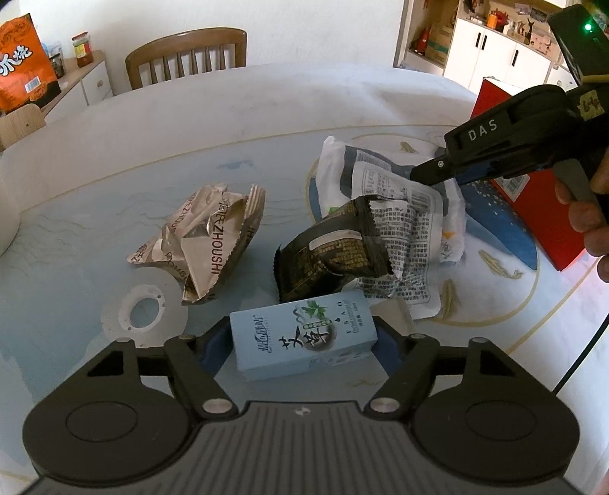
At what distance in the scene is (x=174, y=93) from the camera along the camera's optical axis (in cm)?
38.4

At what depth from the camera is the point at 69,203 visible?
0.234 meters

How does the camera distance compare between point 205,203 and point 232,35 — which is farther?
point 232,35

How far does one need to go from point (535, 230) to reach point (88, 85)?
1.115 m

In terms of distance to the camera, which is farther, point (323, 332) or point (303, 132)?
point (303, 132)

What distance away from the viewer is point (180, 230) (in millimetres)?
168

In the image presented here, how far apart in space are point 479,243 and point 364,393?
16.4 cm

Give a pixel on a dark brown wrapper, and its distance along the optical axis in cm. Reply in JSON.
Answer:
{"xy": [327, 259], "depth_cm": 13.8}

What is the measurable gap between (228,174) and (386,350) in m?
0.211

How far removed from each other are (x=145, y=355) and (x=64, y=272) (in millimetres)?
185

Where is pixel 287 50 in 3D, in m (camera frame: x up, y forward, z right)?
(0.870, 0.966, -0.064)

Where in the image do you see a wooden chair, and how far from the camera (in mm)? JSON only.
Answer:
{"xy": [187, 53], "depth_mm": 781}

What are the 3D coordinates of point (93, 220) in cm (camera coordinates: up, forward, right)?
(3.5, 21.8, -20.2)

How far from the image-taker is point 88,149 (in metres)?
0.297

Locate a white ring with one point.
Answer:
[143,312]

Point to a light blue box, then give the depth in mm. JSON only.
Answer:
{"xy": [305, 339], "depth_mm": 119}

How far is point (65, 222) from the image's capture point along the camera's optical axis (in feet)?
0.715

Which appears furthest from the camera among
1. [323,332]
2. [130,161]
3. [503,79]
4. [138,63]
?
[503,79]

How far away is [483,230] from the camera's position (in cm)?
22.2

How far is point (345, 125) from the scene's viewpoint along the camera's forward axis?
0.316 m

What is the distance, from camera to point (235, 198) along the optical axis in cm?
16.9

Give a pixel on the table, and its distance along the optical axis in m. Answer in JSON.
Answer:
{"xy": [267, 107], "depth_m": 0.341}

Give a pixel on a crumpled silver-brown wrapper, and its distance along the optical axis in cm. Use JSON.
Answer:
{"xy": [213, 244], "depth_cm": 16.1}
